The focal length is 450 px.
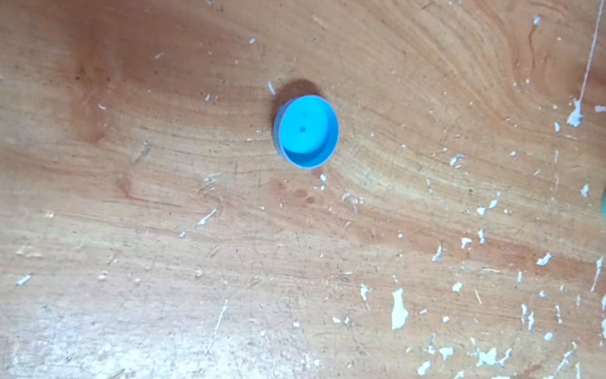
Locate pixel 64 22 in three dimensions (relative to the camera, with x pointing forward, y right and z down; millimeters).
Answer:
(140, -76, -50)

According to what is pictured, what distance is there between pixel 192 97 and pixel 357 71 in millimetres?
71

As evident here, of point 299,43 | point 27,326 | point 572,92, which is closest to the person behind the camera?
point 27,326

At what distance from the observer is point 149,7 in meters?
0.151

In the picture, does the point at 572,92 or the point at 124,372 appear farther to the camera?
the point at 572,92

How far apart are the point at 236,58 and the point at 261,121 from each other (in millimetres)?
24

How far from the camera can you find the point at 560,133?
25.7 cm

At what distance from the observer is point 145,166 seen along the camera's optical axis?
0.158m

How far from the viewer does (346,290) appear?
0.210 meters

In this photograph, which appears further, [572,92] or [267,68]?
[572,92]

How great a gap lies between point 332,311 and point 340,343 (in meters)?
0.017

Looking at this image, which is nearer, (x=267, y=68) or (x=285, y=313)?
(x=267, y=68)

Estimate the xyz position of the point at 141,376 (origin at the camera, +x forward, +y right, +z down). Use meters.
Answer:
(0.171, -0.064, 0.069)

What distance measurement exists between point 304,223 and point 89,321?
0.303 ft

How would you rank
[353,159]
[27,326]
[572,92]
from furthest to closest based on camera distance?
[572,92], [353,159], [27,326]

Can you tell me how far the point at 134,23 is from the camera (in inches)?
5.87

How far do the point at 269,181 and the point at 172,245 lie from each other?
4.5cm

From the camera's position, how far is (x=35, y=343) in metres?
0.150

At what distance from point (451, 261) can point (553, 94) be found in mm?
97

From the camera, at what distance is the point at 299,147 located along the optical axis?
18.4 centimetres

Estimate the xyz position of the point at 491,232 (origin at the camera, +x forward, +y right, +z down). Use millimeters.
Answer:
(247, 98, 22)

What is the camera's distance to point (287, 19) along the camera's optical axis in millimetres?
175

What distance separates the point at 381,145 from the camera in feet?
0.672
